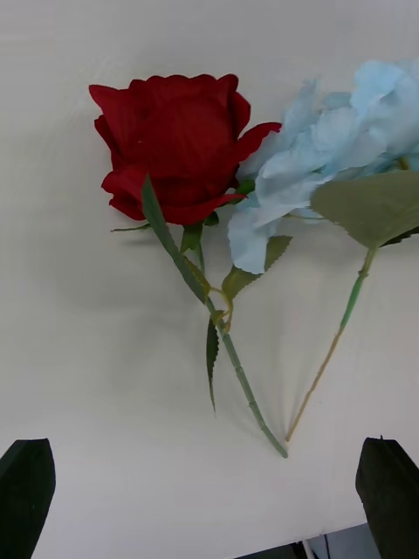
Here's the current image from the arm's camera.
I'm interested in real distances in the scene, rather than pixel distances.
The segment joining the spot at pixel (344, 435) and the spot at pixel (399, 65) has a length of 29.9 centimeters.
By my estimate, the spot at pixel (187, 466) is 28.5 centimeters from the camera.
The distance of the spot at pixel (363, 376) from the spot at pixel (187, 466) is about 17.2 centimeters.
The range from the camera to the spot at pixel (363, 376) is 30.3 centimeters.
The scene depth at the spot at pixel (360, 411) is 31.7 centimeters.
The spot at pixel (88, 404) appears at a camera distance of 24.4 centimeters.
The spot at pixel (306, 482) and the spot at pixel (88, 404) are 22.7 centimeters apart.
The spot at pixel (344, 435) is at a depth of 32.1 centimeters.
